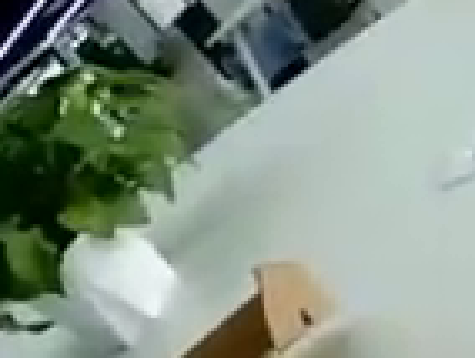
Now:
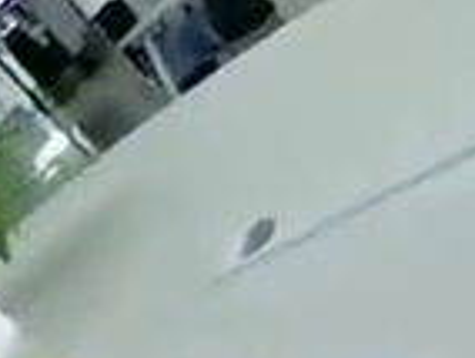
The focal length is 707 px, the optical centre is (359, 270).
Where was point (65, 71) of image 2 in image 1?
[144, 76]
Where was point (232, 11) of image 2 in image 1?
[313, 13]
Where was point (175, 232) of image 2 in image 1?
[376, 157]
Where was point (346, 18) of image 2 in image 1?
out of view
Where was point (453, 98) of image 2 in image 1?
out of view
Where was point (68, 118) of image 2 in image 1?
hidden
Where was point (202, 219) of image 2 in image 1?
[407, 141]
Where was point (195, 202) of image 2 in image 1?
[390, 130]
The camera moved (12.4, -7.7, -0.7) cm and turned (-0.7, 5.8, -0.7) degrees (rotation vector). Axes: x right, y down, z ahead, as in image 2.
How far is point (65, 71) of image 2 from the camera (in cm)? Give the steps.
Same point in image 1: (144, 76)
Lens distortion: too large to triangulate
Depth by eye ≈ 568.7 cm
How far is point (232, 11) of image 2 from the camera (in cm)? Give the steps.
Same point in image 1: (313, 13)
Lens distortion: too large to triangulate
Depth by eye ≈ 427.5 cm
